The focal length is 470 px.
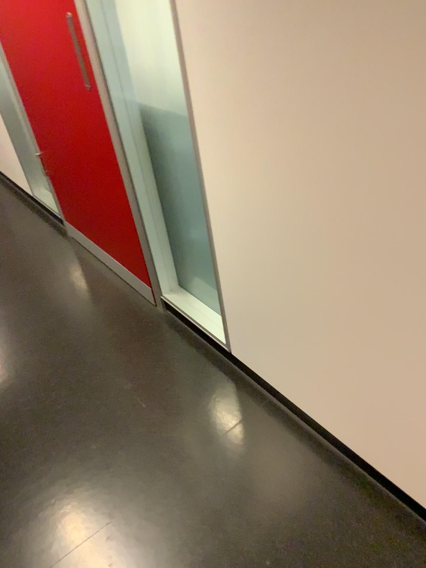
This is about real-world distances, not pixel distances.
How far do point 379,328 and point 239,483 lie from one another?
67 centimetres

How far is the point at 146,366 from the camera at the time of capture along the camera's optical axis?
179 centimetres

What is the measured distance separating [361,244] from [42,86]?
5.56ft

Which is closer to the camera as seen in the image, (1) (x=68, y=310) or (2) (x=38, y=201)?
(1) (x=68, y=310)

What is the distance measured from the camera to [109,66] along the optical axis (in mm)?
1467

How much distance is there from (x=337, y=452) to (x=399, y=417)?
37 cm

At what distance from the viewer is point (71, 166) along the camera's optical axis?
7.25ft

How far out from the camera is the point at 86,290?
2.25 meters

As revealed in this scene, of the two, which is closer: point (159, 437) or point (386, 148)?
point (386, 148)

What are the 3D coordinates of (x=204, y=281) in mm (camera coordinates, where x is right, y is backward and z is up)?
(-30, -1824, -15)

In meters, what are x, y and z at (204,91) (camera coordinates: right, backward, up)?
(-0.02, -1.07, 0.42)

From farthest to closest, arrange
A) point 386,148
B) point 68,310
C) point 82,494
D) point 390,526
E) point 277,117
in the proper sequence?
point 68,310 > point 82,494 > point 390,526 > point 277,117 > point 386,148

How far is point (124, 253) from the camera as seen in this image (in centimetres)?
216

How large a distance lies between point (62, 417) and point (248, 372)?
2.19 feet

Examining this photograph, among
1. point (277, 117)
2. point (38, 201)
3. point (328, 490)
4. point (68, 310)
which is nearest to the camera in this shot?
point (277, 117)

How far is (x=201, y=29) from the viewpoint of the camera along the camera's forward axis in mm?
1002

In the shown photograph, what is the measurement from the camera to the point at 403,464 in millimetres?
1115

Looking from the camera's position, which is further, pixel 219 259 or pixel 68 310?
pixel 68 310

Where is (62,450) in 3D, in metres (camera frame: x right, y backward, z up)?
(-0.48, -1.52, -0.56)

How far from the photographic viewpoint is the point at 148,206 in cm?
175

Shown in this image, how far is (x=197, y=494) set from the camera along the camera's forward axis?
134 cm

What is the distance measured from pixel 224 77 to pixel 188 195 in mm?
641

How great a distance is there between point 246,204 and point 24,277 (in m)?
1.68
